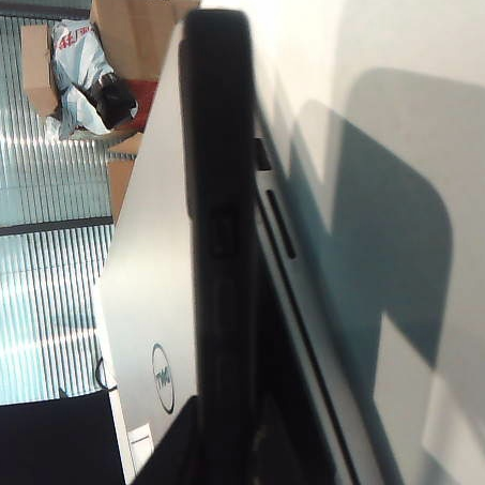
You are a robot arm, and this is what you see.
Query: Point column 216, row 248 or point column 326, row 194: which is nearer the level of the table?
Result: point column 326, row 194
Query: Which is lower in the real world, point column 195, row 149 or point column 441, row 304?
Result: point column 441, row 304
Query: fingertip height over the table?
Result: 5.3 centimeters
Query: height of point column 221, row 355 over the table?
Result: 5.9 centimeters
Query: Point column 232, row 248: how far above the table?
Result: 5.7 centimeters
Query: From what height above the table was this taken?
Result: 8.8 centimeters
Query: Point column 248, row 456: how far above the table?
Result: 5.7 centimeters
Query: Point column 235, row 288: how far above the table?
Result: 5.7 centimeters
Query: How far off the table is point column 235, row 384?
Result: 5.7 centimeters
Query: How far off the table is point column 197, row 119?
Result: 6.2 centimeters
